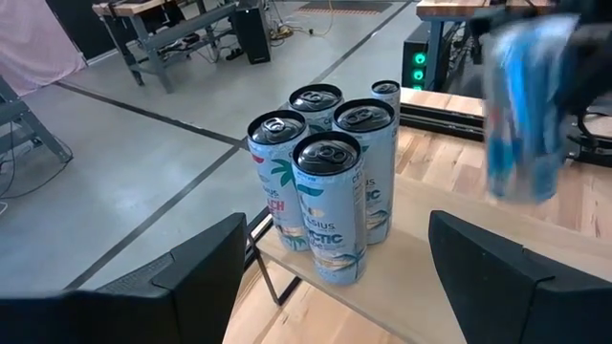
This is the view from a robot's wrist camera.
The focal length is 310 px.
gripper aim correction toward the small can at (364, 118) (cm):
right: 3.7, up: 1.1
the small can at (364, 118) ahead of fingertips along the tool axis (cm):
16.6
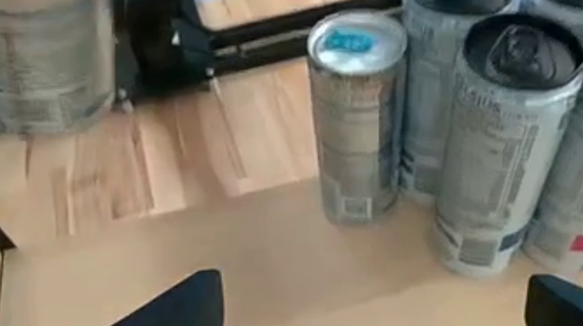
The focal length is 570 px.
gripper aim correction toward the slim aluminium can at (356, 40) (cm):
left: 0.0, up: 2.8
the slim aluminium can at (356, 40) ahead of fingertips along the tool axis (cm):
20.8
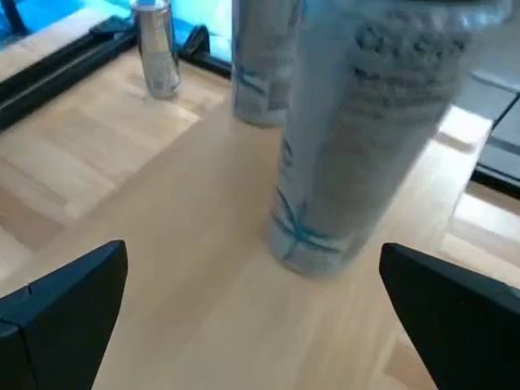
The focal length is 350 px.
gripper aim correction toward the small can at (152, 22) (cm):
left: 11.1, up: 10.6
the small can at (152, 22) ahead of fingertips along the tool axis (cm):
40.1
